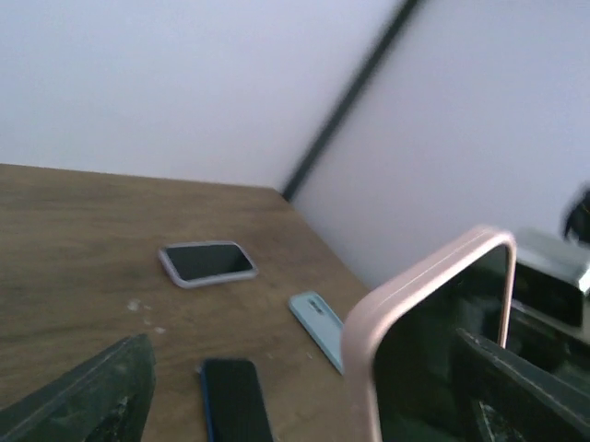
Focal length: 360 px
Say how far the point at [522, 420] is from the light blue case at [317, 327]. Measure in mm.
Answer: 547
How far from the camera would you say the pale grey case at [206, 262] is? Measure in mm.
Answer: 558
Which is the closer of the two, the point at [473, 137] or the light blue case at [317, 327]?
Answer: light blue case at [317, 327]
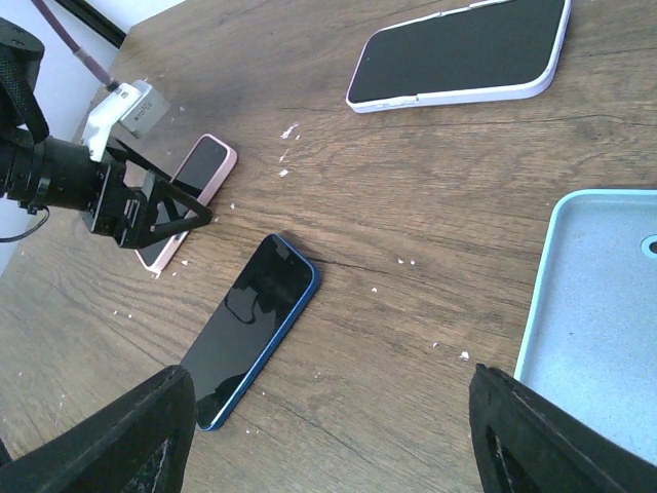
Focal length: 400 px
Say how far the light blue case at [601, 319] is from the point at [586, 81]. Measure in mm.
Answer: 139
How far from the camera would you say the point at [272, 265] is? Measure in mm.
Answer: 308
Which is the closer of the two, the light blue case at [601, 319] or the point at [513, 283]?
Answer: light blue case at [601, 319]
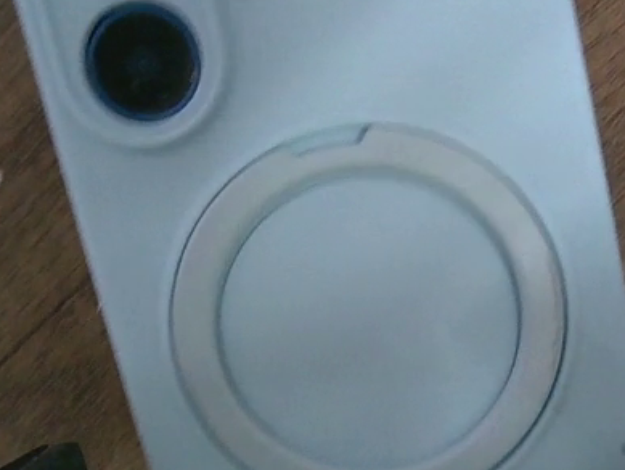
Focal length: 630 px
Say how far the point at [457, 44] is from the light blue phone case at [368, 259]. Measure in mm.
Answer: 32
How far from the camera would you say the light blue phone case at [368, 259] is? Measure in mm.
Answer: 90
